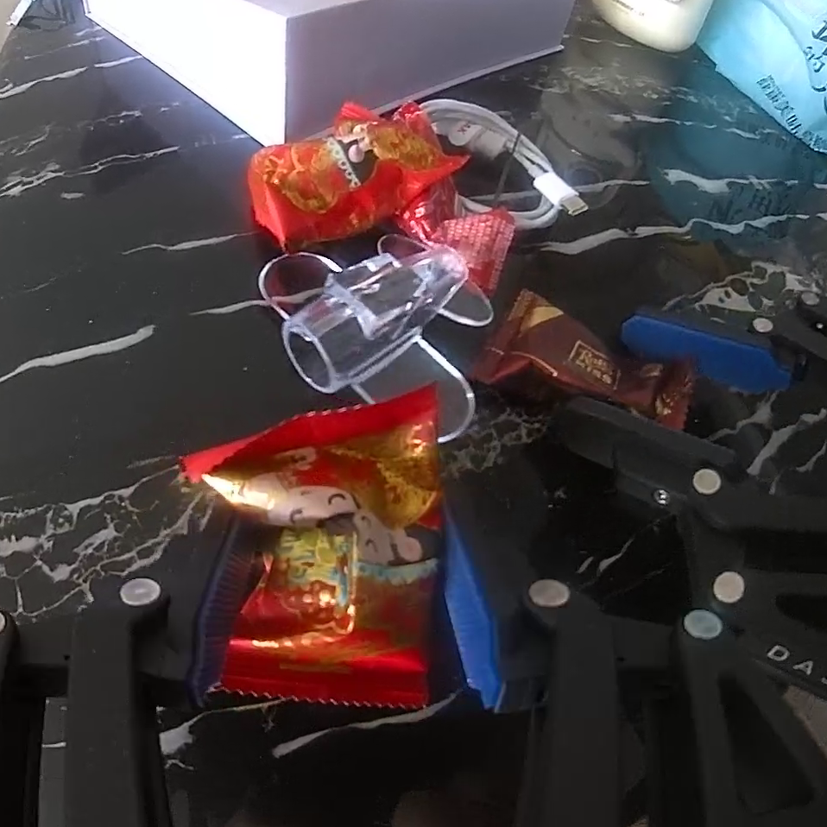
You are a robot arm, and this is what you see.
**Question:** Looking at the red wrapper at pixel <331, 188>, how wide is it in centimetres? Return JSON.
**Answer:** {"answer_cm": 3.0}

